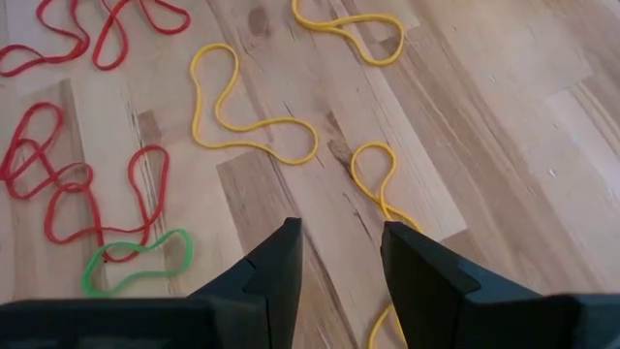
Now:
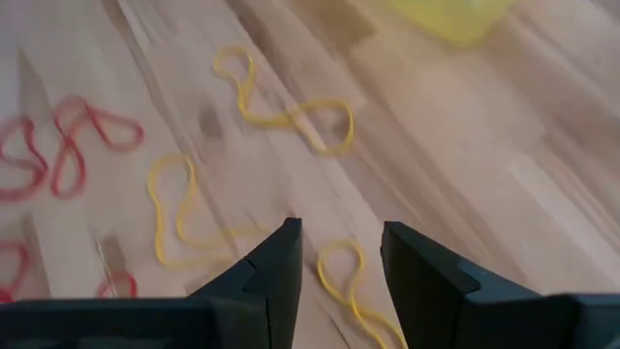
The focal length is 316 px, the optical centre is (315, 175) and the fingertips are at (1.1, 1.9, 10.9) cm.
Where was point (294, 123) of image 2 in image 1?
[343, 31]
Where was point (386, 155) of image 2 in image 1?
[430, 73]
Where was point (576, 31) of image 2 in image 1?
out of view
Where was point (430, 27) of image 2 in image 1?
out of view
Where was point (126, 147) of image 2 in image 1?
[171, 31]
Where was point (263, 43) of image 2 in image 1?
out of view
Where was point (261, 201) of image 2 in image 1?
[302, 98]
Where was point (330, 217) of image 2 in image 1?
[369, 122]
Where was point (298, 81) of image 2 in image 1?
out of view
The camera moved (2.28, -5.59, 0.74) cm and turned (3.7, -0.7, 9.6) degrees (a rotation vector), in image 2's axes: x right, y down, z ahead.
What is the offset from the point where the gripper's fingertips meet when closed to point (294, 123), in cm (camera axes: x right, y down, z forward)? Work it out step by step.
Match in image 1: (343, 31)
Lens distortion: small
With the camera's turn undone = (343, 31) rotated by (-3.7, 0.7, -9.6) degrees = (324, 52)
Shift in y = 52 - 123 = -71 px
Pixels from centre = 52 - 175 = -123 px
Depth = (focal length · move down - pixels from centre · move ahead) / shift = (316 · (-5.59) - (-123) · 0.74) / (-71) = (-1766.44 - (-91.02)) / (-71) = -1675.42 / (-71) = 23.6 cm
Right of the camera = (x - centre x) · depth / focal length = (294 - 315) · 23.6 / 316 = -1.6 cm
Down from the camera = (y - centre y) · depth / focal length = (123 - 175) · 23.6 / 316 = -3.9 cm
From the fingertips = (right, down, depth) - fingertips = (-1.6, -3.9, 23.6) - (1.1, 1.9, 10.9) = (-2.7, -5.8, 12.7) cm
Between the fingers? no
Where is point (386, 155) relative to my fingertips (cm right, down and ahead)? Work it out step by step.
Match in image 1: (430, 73)
Lens distortion: small
With the camera's turn undone = (430, 73) rotated by (-3.7, 0.7, -9.6) degrees = (415, 77)
Shift in y = 77 - 155 = -78 px
Pixels from centre = 77 - 175 = -98 px
Depth = (focal length · move down - pixels from centre · move ahead) / shift = (316 · (-5.59) - (-98) · 0.74) / (-78) = (-1766.44 - (-72.52)) / (-78) = -1693.92 / (-78) = 21.7 cm
Right of the camera = (x - centre x) · depth / focal length = (386 - 315) · 21.7 / 316 = 4.9 cm
Down from the camera = (y - centre y) · depth / focal length = (155 - 175) · 21.7 / 316 = -1.4 cm
From the fingertips = (right, down, depth) - fingertips = (4.9, -1.4, 21.7) - (1.1, 1.9, 10.9) = (3.8, -3.3, 10.8) cm
Between the fingers? no
